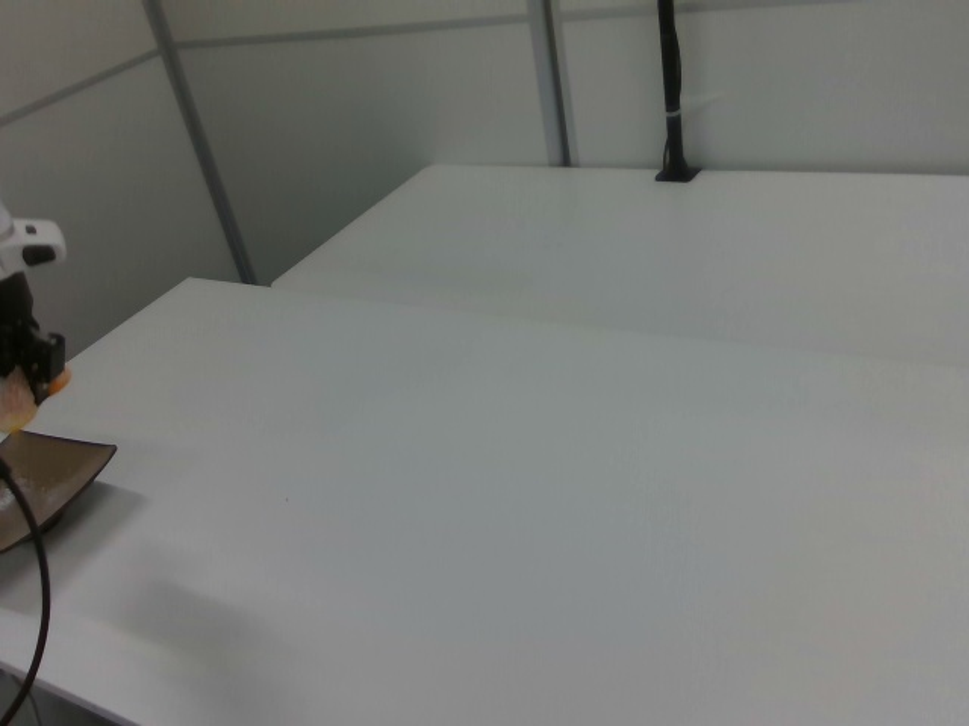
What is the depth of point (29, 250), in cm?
99.4
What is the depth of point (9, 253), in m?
0.981
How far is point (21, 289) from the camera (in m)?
1.024
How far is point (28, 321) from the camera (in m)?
1.038
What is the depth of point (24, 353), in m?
1.061
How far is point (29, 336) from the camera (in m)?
1.041
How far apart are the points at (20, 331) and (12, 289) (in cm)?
5.4
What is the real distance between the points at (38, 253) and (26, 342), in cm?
11.3
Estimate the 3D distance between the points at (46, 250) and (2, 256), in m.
0.044
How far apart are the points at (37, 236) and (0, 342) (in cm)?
14.5
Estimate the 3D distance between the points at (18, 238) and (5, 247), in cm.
2.0
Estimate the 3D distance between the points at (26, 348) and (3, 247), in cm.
13.4
